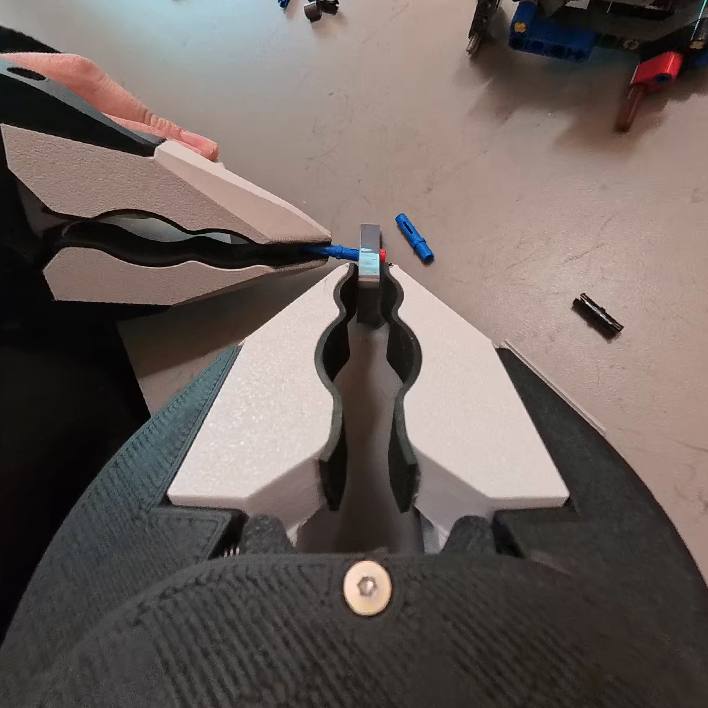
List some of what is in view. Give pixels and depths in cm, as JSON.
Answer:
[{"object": "short grey beam", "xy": [369, 257], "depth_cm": 14.6}, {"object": "loose blue pin", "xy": [413, 238], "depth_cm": 15.5}, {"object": "black pin", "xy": [598, 317], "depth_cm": 12.6}]

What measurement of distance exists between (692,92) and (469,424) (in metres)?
0.16

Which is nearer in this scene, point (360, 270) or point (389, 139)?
point (360, 270)

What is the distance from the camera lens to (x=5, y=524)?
0.15m

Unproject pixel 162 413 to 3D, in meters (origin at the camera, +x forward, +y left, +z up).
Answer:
(0.081, 0.036, -0.010)

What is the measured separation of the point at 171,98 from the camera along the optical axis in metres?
0.25

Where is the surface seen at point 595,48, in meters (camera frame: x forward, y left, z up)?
(0.147, -0.099, 0.126)

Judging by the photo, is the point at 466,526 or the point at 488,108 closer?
the point at 466,526

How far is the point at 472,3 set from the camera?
174 mm

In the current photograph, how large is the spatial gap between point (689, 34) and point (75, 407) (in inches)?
10.66

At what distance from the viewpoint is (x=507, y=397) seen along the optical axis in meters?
0.08

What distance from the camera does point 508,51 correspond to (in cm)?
16.2

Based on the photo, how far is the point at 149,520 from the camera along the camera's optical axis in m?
0.07

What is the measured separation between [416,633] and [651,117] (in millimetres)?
177

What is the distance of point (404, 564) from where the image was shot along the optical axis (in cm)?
5.6

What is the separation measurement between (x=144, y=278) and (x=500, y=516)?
0.14 meters

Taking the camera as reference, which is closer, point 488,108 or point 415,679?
point 415,679

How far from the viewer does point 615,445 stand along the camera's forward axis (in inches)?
4.80
